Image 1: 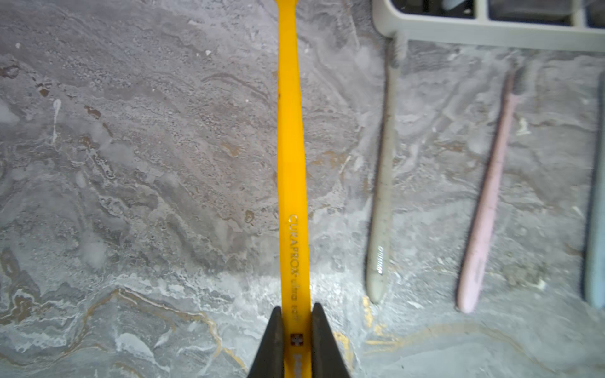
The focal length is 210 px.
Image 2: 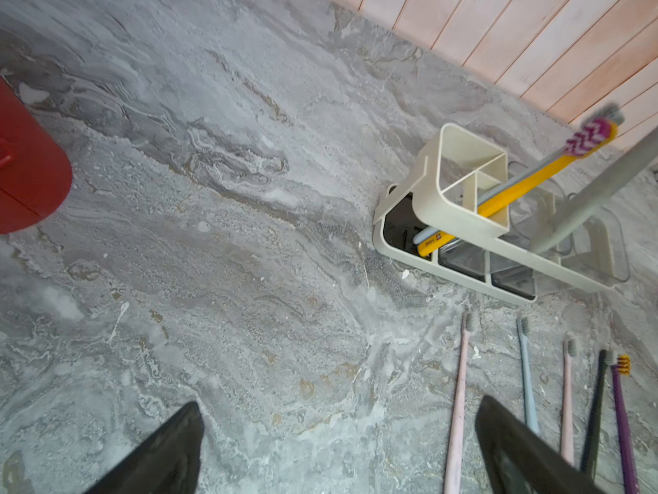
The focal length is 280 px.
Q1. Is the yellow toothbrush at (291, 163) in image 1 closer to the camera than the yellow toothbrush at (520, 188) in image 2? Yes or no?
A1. yes

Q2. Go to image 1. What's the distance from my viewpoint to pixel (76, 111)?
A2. about 146 millimetres

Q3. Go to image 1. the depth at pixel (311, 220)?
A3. about 160 millimetres

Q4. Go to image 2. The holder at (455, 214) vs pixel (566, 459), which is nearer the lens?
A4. the holder at (455, 214)

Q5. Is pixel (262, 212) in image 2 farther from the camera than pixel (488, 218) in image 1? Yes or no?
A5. yes

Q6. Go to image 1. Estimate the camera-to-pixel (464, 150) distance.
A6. about 168 millimetres

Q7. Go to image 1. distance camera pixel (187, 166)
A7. about 152 millimetres

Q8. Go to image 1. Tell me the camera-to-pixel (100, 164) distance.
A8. about 147 millimetres

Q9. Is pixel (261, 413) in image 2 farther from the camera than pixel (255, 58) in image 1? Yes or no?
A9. yes

